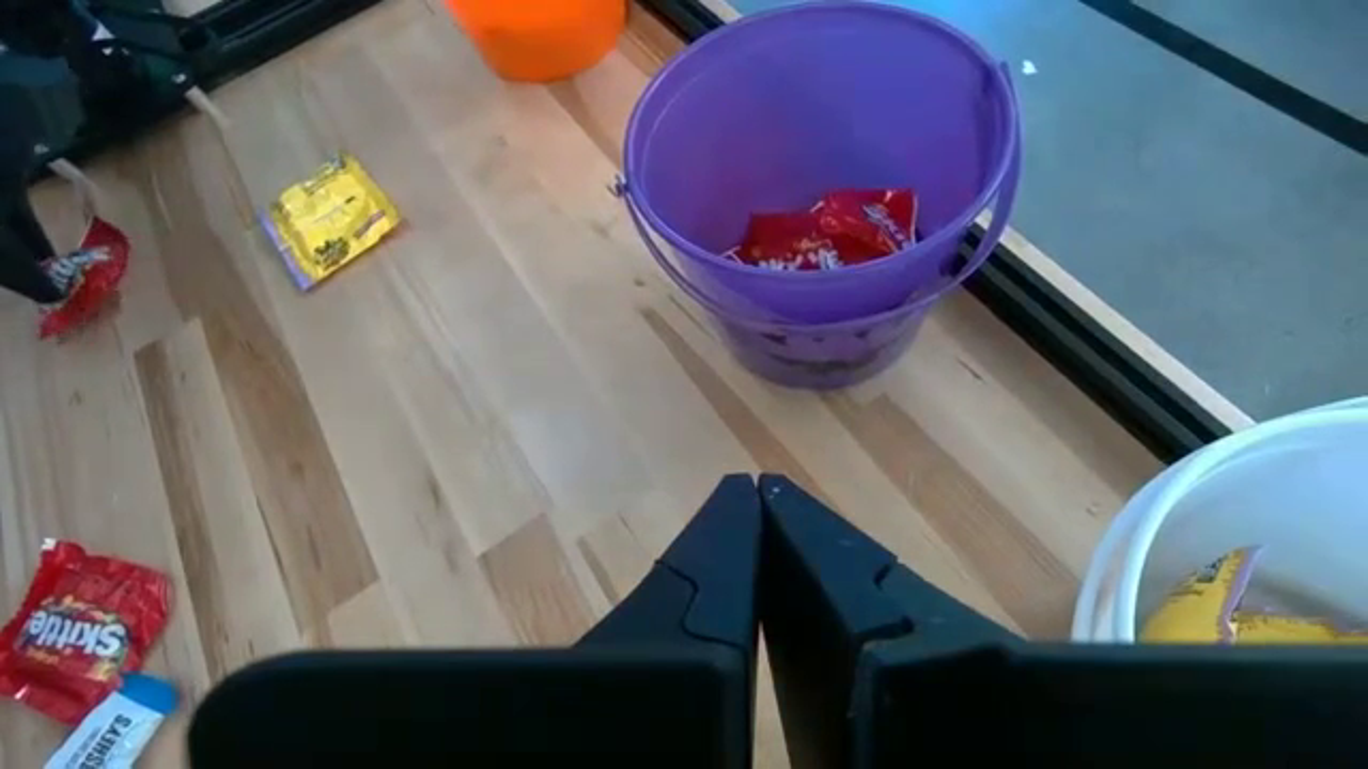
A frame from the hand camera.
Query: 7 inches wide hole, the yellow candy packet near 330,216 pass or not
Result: yep
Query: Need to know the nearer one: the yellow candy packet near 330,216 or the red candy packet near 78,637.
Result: the red candy packet
